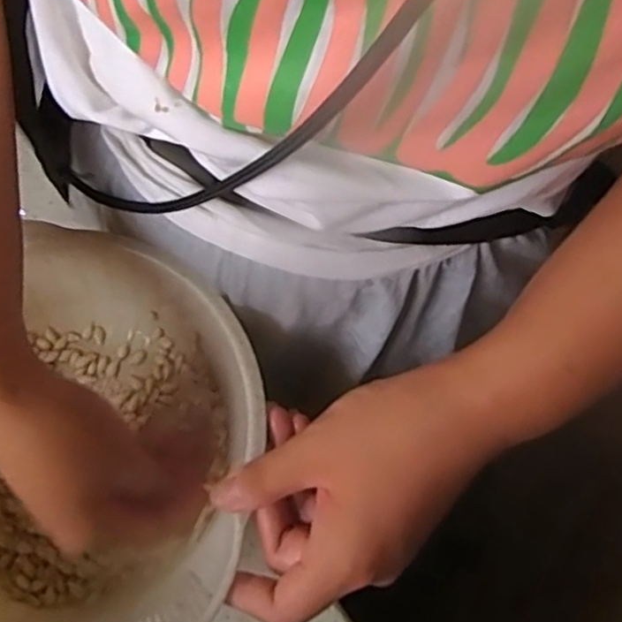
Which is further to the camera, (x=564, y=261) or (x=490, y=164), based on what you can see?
(x=564, y=261)

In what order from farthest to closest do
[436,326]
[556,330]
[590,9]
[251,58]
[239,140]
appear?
[436,326] → [556,330] → [239,140] → [251,58] → [590,9]

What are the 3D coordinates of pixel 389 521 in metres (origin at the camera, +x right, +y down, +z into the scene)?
(0.031, 0.086, 0.294)

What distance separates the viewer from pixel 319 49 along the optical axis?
20.8 centimetres

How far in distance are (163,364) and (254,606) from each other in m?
0.174

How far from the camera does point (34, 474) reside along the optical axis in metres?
0.304

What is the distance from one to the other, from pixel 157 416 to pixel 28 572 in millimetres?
112

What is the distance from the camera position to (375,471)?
298mm

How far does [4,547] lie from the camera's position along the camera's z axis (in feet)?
1.296

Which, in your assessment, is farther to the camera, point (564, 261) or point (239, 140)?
point (564, 261)

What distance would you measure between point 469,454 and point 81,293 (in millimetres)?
257

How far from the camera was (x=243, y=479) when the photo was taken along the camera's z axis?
1.076 feet

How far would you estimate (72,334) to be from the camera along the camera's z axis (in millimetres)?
442

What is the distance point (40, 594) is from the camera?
38.5 centimetres

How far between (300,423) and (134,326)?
149 mm

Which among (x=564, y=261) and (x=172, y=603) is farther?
(x=172, y=603)

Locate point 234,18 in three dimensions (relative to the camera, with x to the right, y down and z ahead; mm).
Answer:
(-24, -93, 207)

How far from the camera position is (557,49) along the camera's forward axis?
0.185m

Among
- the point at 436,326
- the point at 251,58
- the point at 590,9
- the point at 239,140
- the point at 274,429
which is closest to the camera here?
the point at 590,9

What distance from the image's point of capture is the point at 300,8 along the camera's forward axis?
0.645 ft

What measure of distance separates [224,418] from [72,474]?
0.387 feet

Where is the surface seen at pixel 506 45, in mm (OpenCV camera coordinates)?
(54, -73, 186)

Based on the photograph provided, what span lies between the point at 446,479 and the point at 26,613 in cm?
24.1
